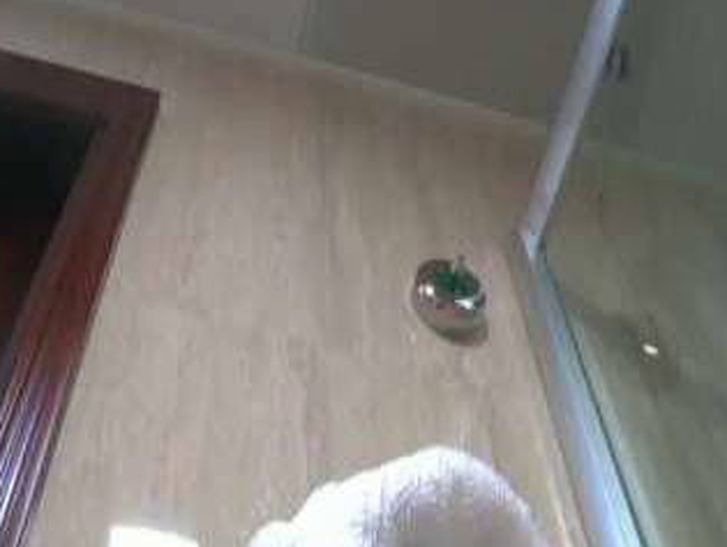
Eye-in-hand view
Operator: how far away is the spot at (624, 476) from the camera in this shot
Answer in a sentence.
Robot: The camera is 75.9 centimetres from the spot at (624, 476).
Operator: Give the depth of the spot at (275, 201) relative to the camera. Tell me briefly.
Robot: Close to 99.2 centimetres.
Operator: If you stretched a string from the spot at (624, 476) straight to the spot at (248, 469), how long would it be? Tell me briefly.
Robot: 37.1 centimetres or so.
Operator: Depth of the spot at (81, 199) from the viewer? Tell me briefly.
Robot: 86.3 centimetres or so.
